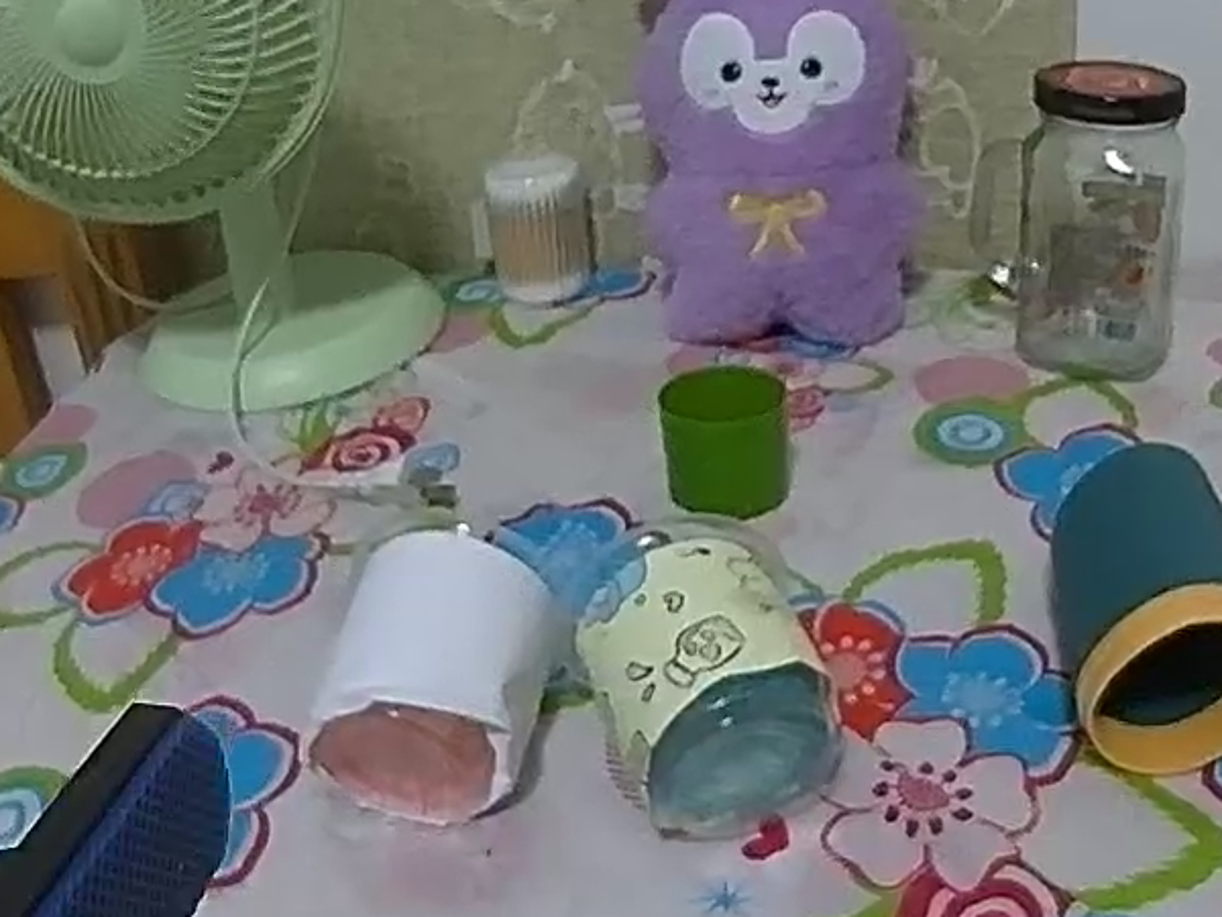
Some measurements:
Input: Checking: how far is the green cup at 726,414 from my camera right now?
A: 52.6 centimetres B: 114.4 centimetres
Output: A: 52.6 centimetres
Input: need width of the green cup at 726,414
A: 5.0 centimetres B: 10.6 centimetres
Output: A: 5.0 centimetres
Input: How much distance separates the camera from the purple plush toy?
A: 95.6 centimetres B: 39.2 centimetres C: 61.2 centimetres
Output: C: 61.2 centimetres
